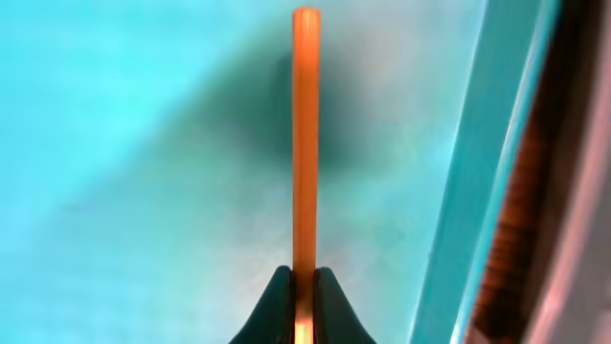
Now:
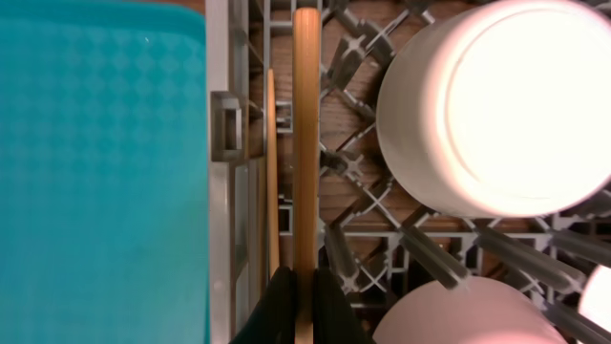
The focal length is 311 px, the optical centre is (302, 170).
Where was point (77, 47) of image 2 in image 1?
out of view
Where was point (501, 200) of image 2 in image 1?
out of view
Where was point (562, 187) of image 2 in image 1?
out of view
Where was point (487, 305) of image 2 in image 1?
out of view
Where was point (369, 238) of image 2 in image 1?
out of view
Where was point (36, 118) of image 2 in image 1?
out of view
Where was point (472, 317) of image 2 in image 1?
out of view
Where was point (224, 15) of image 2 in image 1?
out of view
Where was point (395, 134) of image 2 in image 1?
out of view
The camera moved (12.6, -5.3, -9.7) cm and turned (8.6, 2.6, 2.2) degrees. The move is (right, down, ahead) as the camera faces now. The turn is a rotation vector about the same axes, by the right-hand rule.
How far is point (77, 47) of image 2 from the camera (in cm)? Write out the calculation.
Match in image 1: out of view, so can't triangulate
Estimated depth ≈ 22.2 cm
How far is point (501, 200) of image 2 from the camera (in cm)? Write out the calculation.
Match in image 1: out of view, so can't triangulate
Estimated depth ≈ 13.8 cm
